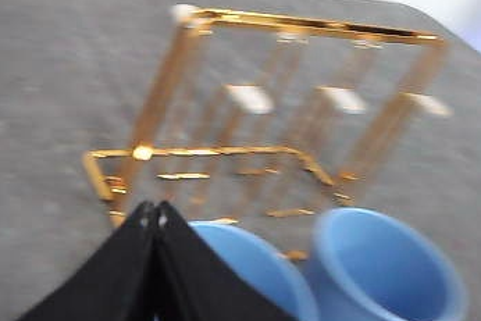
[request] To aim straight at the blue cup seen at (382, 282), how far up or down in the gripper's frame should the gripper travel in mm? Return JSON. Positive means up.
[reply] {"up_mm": -175}
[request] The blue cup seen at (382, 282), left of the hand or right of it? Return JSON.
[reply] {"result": "right"}
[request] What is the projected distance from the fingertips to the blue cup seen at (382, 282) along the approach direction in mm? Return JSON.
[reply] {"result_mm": 213}
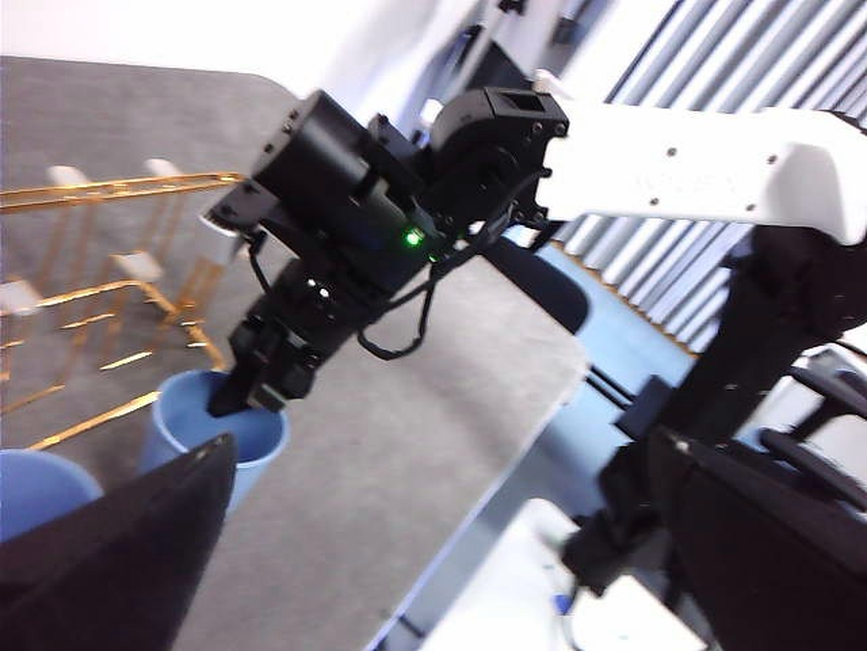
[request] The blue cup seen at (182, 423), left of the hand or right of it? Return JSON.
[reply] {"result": "left"}
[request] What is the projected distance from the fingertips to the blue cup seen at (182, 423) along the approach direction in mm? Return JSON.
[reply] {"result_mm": 236}
